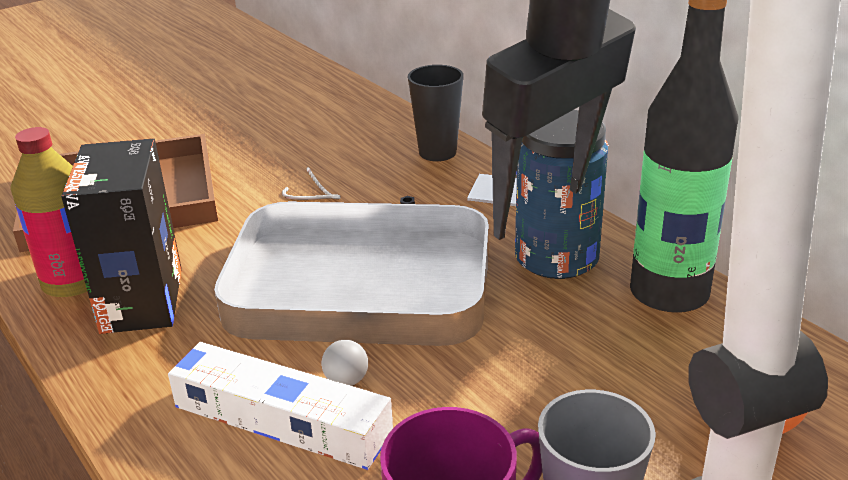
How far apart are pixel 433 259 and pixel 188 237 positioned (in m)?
0.27

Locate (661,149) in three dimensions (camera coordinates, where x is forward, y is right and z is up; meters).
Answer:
(0.820, 0.203, 0.078)

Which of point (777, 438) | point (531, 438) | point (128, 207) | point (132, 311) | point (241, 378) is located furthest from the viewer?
point (132, 311)

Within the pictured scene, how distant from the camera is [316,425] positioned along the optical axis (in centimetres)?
74.1

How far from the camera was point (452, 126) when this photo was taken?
1.14 m

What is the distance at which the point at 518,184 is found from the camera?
3.027 ft

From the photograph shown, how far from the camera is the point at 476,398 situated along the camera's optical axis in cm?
80.7

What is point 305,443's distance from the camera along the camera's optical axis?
758 mm

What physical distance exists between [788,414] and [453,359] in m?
0.34

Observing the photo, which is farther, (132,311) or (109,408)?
(132,311)

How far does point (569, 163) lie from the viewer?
0.87 meters

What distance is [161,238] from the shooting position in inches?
34.99

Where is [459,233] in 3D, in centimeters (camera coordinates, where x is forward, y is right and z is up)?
(101.9, 3.8, 0.7)

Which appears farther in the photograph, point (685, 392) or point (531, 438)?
point (685, 392)

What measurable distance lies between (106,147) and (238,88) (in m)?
0.49

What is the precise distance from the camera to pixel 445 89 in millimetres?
1103

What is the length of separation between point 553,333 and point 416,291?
14.3 centimetres
